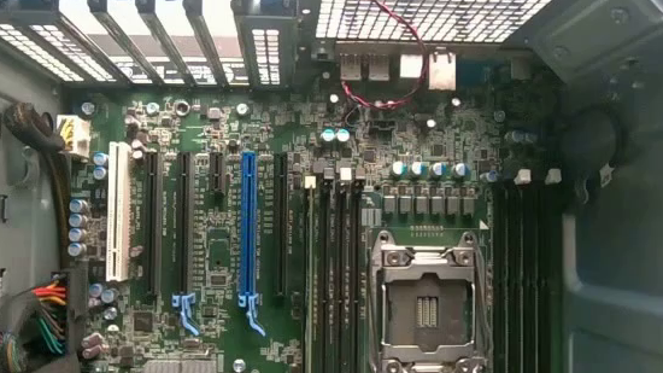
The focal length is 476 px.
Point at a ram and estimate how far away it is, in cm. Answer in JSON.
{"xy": [310, 282], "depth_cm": 30.9}
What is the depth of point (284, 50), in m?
0.25
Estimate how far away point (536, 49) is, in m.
0.27
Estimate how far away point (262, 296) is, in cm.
31.1
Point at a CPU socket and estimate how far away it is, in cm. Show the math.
Pixel: (425, 309)
Endpoints: (369, 311), (480, 309)
Span in pixels = sqrt((480 - 369)**2 + (311 - 309)**2) = 111 px
Actual span ~ 7.4 cm
Depth = focal length * actual span / span in pixels = 476 * 7.4 / 111 = 31.7 cm
